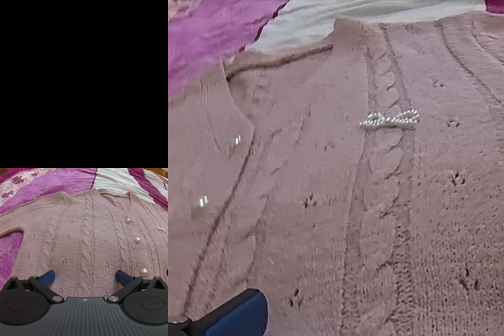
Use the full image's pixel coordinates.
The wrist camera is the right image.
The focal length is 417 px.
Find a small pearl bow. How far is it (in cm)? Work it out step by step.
Location: (389, 120)
Endpoints: (359, 123), (419, 118)
Size in pixels = sqrt((419 - 359)**2 + (123 - 118)**2) = 60 px
True size ~ 3.7 cm
Distance from the camera = focal length * true size / size in pixels = 417 * 3.7 / 60 = 25.7 cm
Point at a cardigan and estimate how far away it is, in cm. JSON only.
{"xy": [427, 194], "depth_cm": 18.7}
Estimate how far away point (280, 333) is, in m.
0.150
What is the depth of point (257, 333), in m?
0.117
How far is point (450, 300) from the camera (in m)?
0.147
